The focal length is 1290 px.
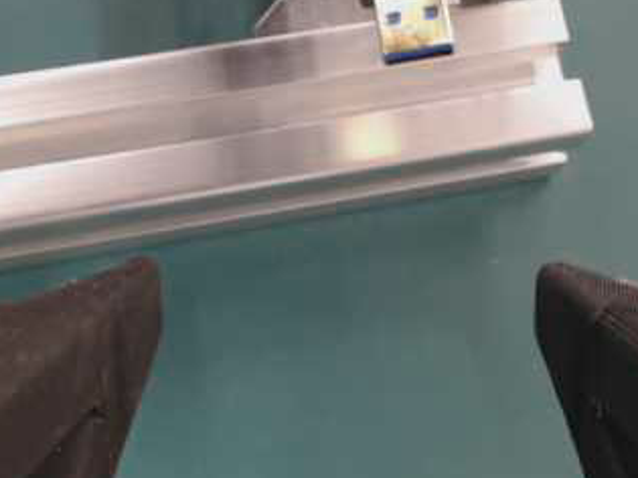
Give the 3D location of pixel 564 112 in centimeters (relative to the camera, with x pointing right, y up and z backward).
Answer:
(4.7, 2.4, -24.9)

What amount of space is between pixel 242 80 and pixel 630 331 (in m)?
0.132

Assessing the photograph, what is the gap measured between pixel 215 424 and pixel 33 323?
0.130 metres

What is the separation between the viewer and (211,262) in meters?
0.264

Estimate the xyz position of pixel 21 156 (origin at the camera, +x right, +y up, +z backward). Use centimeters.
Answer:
(-5.6, 1.5, -24.0)

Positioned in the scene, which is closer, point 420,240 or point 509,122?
point 509,122

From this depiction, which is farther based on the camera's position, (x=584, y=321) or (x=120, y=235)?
(x=120, y=235)

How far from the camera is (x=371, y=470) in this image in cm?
25.6

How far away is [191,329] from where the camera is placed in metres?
0.260

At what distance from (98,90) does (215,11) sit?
4.7cm

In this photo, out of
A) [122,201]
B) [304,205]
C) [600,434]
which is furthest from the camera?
[304,205]

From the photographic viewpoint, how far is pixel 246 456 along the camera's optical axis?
254mm

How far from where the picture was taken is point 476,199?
0.895 ft

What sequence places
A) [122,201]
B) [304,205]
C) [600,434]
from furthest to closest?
[304,205] > [122,201] > [600,434]

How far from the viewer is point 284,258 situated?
0.265 m

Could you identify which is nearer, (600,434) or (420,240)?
(600,434)

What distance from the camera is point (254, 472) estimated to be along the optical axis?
253 millimetres

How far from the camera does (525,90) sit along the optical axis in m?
0.250

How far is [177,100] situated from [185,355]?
52mm

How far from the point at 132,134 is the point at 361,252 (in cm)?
5.5

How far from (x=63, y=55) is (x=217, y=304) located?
0.063m

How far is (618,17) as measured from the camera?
11.31 inches

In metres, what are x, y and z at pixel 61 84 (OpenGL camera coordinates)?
(-0.048, 0.029, -0.241)
